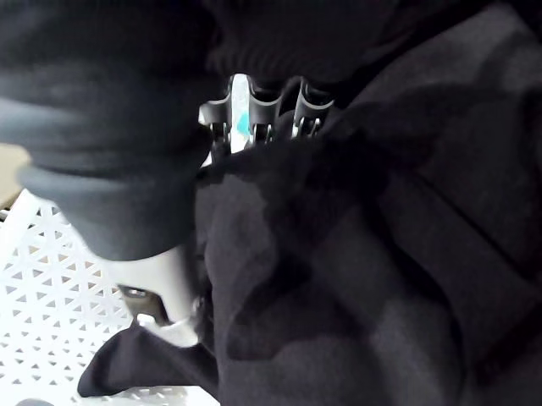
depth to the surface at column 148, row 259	62 millimeters
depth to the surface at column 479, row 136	110 millimeters
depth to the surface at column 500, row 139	107 millimeters
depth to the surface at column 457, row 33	124 millimeters
